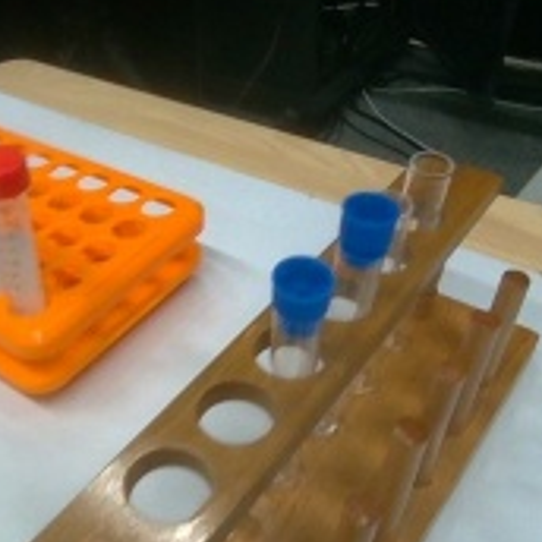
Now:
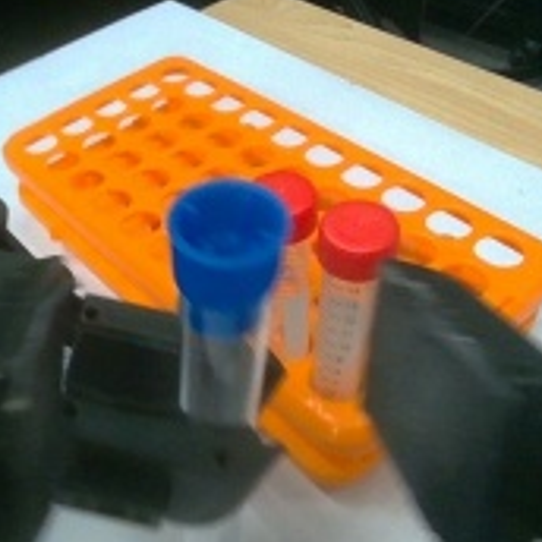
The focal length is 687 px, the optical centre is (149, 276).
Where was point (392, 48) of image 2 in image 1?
[122, 97]
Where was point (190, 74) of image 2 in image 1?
out of view
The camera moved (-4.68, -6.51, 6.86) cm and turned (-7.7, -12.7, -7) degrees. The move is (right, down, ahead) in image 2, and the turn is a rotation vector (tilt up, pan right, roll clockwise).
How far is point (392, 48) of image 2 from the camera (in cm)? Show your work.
Same point in image 1: (122, 97)
Lens distortion: small
With the camera's turn undone = (122, 97) rotated by (7.7, 12.7, 7) degrees = (308, -3)
Disparity in x = 308 − 392 = -84 px
Pixels from centre = 308 − 149 = 159 px
Depth = (focal length × move right − pixels from centre × move ahead) ÷ disparity = (687 × (-4.68) − 159 × 6.86) ÷ (-84) = (-3215.16 − 1090.74) ÷ (-84) = -4305.9 ÷ (-84) = 51.3 cm
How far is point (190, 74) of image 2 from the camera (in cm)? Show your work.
Same point in image 1: out of view, so can't triangulate
Depth by eye ≈ 38.5 cm
